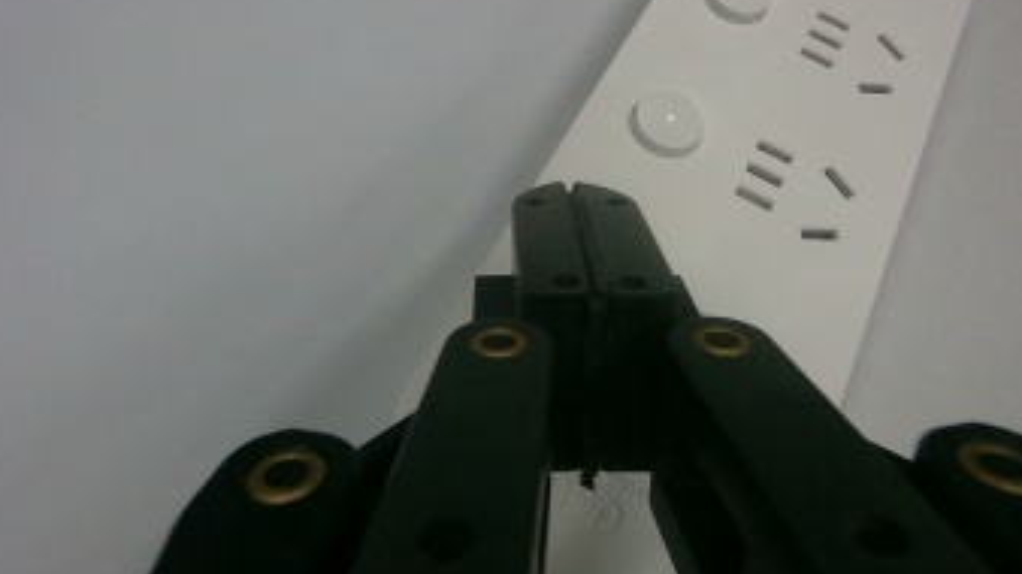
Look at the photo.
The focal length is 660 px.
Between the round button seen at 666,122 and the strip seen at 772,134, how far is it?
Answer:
Approx. 2 centimeters
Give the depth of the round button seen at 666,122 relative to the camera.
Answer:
Approx. 13 centimeters
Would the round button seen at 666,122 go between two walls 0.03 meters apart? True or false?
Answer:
True
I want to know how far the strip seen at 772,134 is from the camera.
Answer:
Approx. 14 centimeters
